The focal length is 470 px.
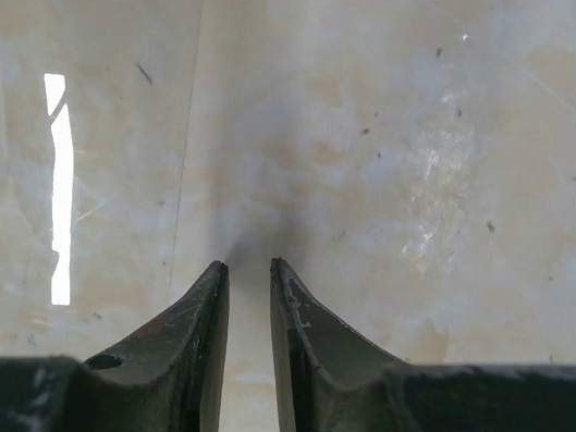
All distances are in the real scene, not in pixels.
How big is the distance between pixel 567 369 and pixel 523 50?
0.118m

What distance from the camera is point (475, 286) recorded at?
0.152 m

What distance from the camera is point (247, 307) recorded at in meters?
0.158

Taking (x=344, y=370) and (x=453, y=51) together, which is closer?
(x=344, y=370)

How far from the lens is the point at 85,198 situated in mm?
148

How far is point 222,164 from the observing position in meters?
0.143

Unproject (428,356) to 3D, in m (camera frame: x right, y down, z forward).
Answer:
(0.047, 0.047, 0.161)

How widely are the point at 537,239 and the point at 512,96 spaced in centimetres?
4.5

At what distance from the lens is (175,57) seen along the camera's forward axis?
13.3 cm

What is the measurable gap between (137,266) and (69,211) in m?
0.028

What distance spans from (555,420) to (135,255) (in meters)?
0.139

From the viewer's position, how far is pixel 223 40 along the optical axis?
0.430 ft

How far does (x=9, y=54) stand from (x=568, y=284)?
0.606 feet

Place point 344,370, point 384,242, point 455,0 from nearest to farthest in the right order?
1. point 344,370
2. point 455,0
3. point 384,242

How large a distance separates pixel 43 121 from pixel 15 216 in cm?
3.4

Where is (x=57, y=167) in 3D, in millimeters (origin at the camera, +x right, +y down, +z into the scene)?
(-73, -16, 145)

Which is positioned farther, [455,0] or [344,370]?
[455,0]

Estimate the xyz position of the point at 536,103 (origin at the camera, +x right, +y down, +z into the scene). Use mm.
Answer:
(69, -31, 134)

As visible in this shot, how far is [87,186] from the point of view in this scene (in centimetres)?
14.6

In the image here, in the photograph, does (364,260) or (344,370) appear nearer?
(344,370)

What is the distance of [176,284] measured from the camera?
0.512 ft

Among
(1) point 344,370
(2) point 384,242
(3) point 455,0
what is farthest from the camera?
(2) point 384,242

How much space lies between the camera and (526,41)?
129 millimetres
